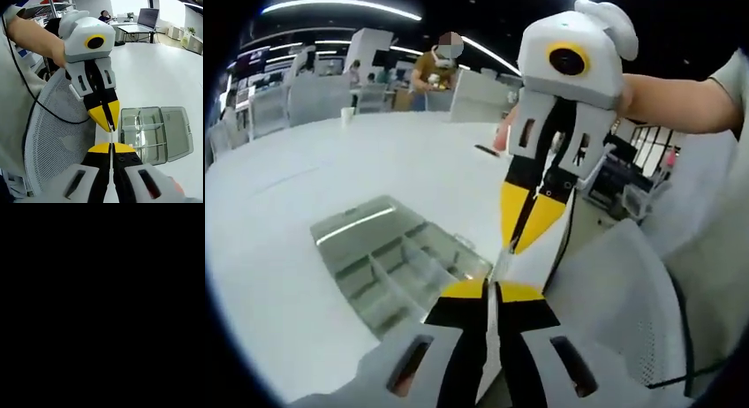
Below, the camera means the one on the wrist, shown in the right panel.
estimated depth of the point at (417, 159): 53.7 cm
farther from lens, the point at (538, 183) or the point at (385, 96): the point at (385, 96)
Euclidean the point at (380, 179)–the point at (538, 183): 38.8 cm
